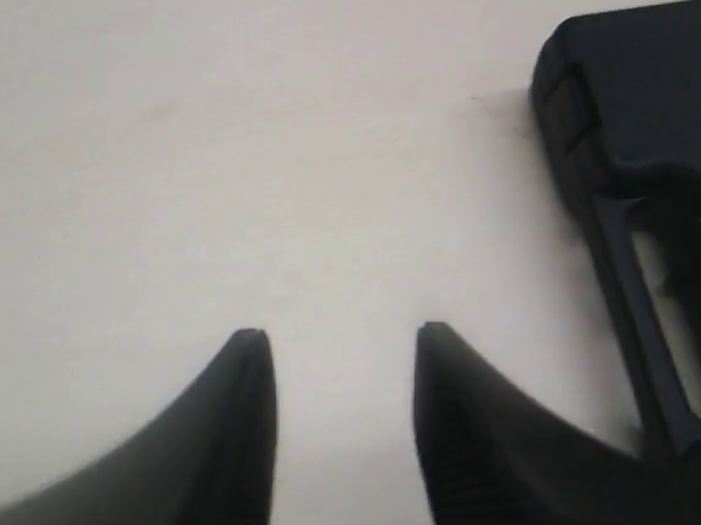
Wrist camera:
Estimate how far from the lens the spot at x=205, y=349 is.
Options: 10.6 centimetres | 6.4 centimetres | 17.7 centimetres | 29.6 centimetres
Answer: 29.6 centimetres
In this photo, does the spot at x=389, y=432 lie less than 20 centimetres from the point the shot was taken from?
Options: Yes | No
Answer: No
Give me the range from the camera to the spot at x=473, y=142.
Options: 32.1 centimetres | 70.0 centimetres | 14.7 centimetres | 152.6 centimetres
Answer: 32.1 centimetres
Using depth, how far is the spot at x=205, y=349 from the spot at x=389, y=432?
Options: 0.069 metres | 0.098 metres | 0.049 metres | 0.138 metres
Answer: 0.098 metres
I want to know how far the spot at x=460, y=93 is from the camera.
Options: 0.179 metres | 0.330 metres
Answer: 0.330 metres
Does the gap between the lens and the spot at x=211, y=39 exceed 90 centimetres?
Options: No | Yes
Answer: No
